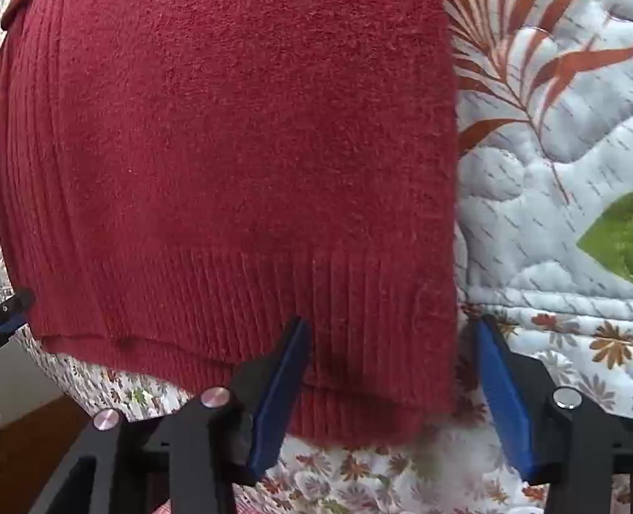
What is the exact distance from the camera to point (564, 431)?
2.36 inches

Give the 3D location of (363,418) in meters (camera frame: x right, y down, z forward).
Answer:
(0.016, 0.063, 0.140)

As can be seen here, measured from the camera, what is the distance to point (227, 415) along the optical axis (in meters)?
0.078

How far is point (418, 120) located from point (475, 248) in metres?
0.043

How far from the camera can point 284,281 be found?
137mm

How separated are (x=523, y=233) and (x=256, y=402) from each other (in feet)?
0.289

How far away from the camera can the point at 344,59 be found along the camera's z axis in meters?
0.102

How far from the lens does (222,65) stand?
118 millimetres

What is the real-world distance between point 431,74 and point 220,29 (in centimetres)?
7.4

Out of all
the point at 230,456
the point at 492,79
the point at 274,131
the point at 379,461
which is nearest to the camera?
the point at 230,456

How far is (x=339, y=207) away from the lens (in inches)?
4.78

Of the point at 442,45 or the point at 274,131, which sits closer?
the point at 442,45

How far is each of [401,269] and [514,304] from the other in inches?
1.46

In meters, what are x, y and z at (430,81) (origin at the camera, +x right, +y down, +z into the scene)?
(0.030, -0.049, 0.096)

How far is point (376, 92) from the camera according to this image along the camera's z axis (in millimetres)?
103

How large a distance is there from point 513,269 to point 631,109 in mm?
60

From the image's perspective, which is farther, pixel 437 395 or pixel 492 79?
pixel 437 395

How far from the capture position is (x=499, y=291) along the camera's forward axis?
0.360 feet

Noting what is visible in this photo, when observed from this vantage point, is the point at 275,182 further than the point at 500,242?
Yes

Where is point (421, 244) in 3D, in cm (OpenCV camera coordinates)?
(3.1, -0.4, 11.2)

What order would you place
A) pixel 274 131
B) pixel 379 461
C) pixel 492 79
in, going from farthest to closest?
pixel 379 461, pixel 274 131, pixel 492 79

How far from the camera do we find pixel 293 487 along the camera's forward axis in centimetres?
18.8

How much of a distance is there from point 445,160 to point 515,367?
60 mm
